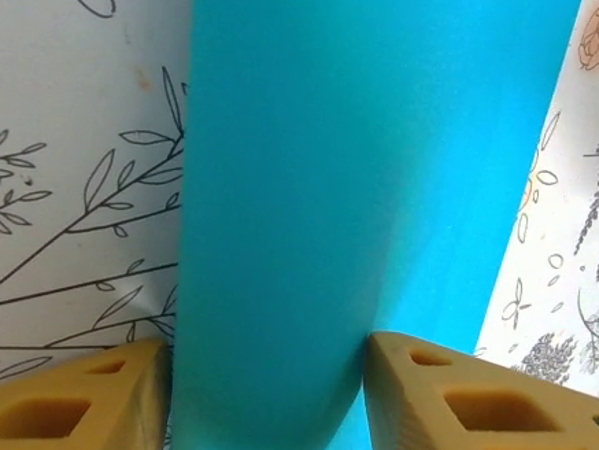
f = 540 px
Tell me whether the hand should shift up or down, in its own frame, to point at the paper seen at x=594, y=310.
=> down
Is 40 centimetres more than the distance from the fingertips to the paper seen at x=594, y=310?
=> yes
